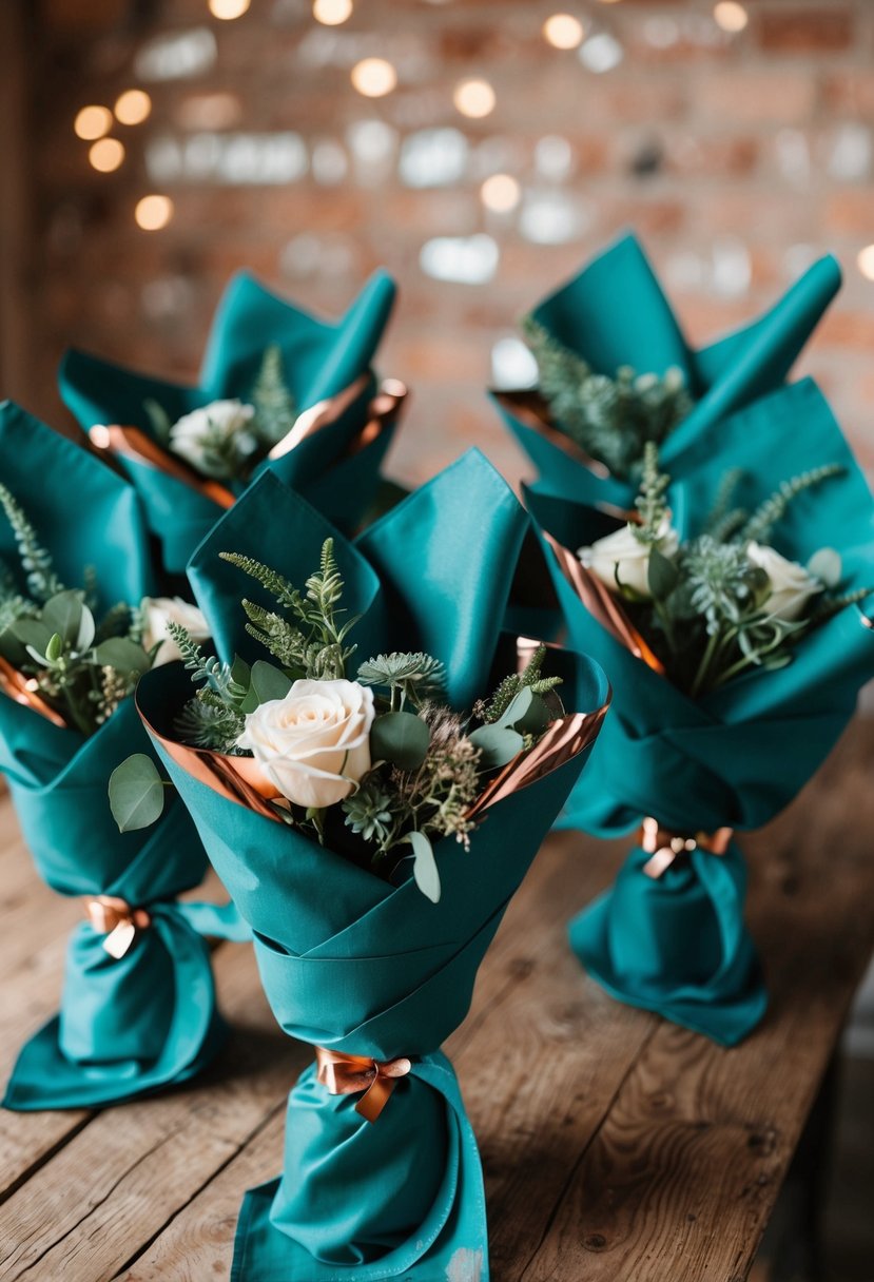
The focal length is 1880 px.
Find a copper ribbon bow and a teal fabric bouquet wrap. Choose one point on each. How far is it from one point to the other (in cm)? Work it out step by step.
Copper ribbon bow: at (361, 1079), depth: about 96.9 cm
Teal fabric bouquet wrap: at (362, 919), depth: about 90.6 cm
Difference in the image plane: about 9.1 cm
Depth difference = 96.9 - 90.6 = 6.3 cm
Straight-line distance = sqrt(difference in the image plane^2 + depth difference^2) = sqrt(9.1^2 + 6.3^2) = 11.1 cm
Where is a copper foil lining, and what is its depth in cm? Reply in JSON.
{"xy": [293, 439], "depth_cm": 121.9}
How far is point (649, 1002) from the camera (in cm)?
118.7
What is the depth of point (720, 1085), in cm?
112.8
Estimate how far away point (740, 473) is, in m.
1.23
